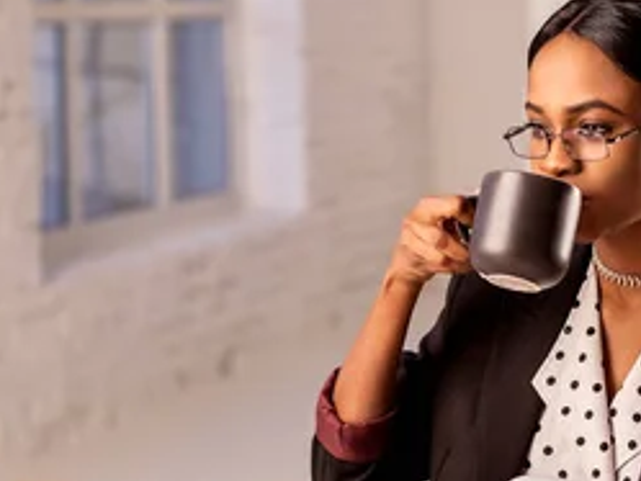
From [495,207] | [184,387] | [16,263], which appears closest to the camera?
[495,207]

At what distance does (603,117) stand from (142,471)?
2588 mm

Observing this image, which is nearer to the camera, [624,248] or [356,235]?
[624,248]

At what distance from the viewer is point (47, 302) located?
440 centimetres

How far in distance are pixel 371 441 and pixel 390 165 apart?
14.9 ft

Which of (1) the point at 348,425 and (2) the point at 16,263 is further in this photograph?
(2) the point at 16,263

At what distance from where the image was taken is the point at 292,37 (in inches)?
228

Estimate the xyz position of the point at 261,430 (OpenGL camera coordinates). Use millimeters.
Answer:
(-145, -469, -4801)

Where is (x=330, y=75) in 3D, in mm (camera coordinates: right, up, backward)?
(32, 507, -6010)

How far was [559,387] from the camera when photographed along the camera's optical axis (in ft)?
6.58

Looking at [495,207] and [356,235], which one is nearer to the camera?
[495,207]

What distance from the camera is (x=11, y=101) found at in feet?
13.8

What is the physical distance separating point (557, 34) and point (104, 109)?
3.14 m

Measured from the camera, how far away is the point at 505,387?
2009 millimetres

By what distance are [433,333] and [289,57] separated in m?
3.75

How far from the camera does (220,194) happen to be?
18.7ft

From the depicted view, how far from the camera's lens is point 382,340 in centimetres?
195

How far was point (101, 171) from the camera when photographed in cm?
503

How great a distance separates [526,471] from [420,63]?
491 cm

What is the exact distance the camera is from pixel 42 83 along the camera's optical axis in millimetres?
4734

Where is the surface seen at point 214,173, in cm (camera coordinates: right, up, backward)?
(-31, 20, -574)

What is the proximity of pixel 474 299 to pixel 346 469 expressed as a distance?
23 centimetres

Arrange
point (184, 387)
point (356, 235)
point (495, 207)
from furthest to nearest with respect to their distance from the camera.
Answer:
point (356, 235) > point (184, 387) > point (495, 207)
